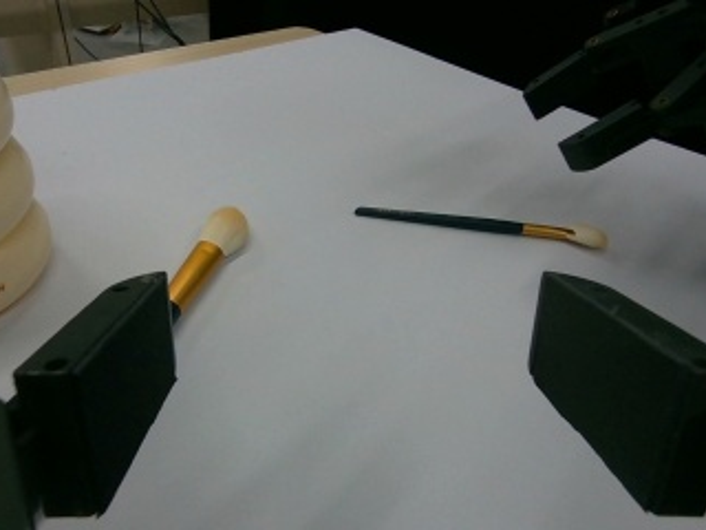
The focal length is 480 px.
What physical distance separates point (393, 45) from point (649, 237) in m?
0.390

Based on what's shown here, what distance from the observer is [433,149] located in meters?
0.399

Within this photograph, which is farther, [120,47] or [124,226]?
[120,47]

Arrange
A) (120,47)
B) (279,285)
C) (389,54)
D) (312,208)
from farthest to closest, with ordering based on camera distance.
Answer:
1. (120,47)
2. (389,54)
3. (312,208)
4. (279,285)

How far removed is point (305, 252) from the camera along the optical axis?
274mm

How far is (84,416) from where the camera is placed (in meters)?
0.062

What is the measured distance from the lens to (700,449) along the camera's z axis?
0.070m

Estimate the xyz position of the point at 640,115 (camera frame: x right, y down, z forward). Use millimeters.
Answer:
(143, -75, 250)

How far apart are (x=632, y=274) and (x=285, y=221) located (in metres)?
0.217

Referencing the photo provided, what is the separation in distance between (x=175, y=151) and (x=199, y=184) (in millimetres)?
46

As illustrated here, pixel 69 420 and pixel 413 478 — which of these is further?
pixel 413 478

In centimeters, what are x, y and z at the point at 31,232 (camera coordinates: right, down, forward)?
(-14.9, -1.5, 20.8)

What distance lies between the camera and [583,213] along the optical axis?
1.169 feet

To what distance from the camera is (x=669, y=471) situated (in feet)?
0.236

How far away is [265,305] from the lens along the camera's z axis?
238 mm

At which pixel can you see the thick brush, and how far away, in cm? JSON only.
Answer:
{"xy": [208, 259], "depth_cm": 24.1}

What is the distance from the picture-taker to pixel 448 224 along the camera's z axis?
318 millimetres

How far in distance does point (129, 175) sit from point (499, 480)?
0.272m
